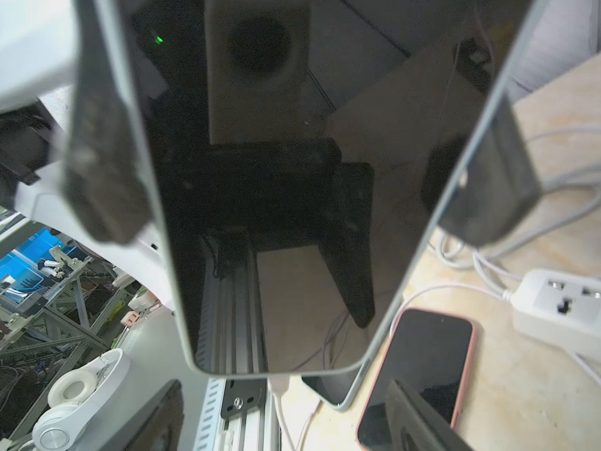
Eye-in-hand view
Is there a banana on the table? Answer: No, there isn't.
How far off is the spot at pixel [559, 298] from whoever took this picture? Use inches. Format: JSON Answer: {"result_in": 8.4}
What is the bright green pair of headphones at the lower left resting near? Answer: The headphones at the lower left are white, not green, and they are near a metal frame.
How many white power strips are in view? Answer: There is one white power strip.
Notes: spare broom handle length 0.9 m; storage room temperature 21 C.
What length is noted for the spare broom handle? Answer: 0.9 m
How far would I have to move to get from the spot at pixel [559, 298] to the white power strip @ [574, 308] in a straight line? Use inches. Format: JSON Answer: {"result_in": 0.4}
